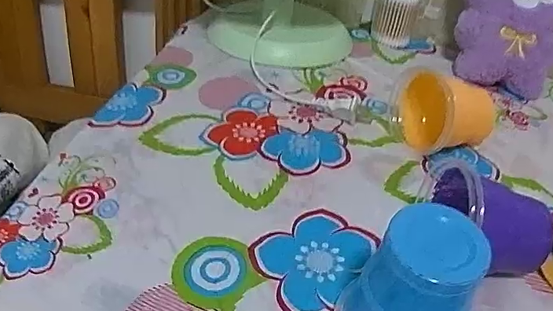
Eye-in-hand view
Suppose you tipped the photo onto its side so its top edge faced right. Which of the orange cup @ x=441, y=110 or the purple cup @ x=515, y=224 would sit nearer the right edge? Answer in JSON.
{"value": "the orange cup"}
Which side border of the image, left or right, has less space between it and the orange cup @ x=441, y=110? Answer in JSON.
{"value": "right"}
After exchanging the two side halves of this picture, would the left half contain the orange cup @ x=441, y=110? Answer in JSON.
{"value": "yes"}
